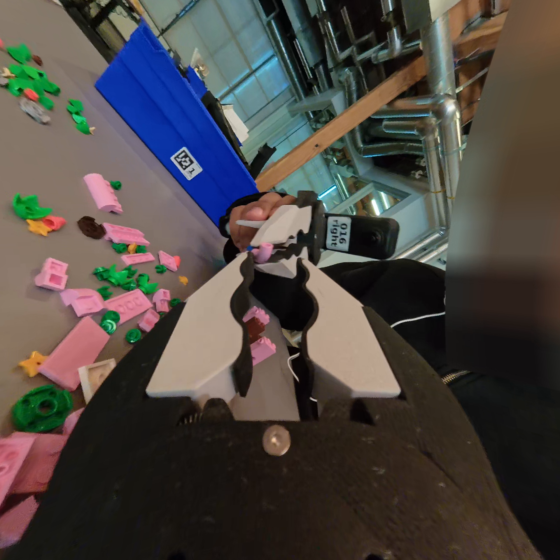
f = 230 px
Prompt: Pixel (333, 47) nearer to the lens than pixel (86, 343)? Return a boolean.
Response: false

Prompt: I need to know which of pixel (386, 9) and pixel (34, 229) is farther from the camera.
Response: pixel (386, 9)

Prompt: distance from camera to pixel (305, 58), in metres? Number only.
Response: 4.37

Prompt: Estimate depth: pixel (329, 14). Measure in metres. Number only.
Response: 3.38

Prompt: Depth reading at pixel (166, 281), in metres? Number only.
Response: 0.20

